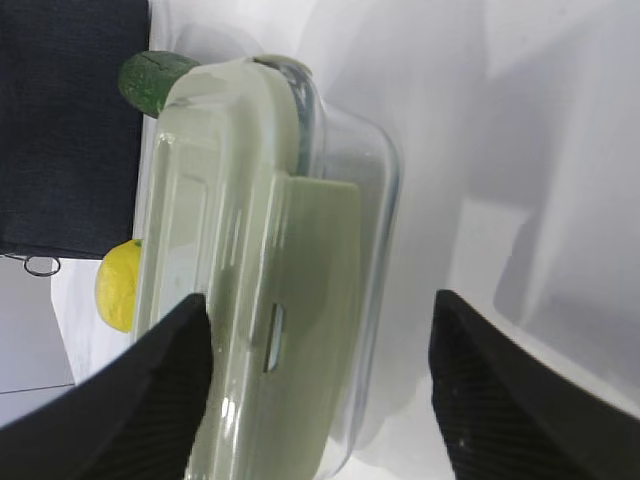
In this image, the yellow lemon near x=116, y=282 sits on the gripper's left.
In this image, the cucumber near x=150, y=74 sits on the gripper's left.
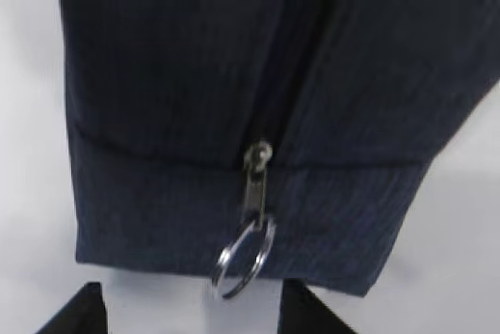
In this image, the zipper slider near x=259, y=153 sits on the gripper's right.
